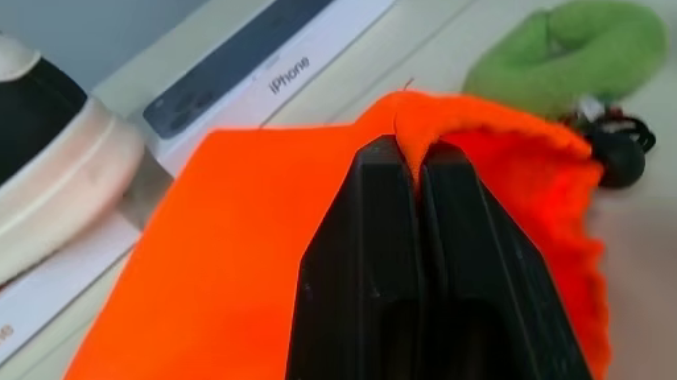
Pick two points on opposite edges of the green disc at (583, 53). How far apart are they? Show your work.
Actual size ≈ 7.2 cm
Edge pixels: (464, 86), (666, 31)
Apparent size = sqrt((666 - 464)^2 + (86 - 31)^2) = 209 px
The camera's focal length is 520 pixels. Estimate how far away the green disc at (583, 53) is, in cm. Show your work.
Depth = focal length * actual size / apparent size = 520 * 7.2 / 209 = 17.9 cm
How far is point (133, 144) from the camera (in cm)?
27.1
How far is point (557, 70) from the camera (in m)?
0.175
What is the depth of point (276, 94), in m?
0.303
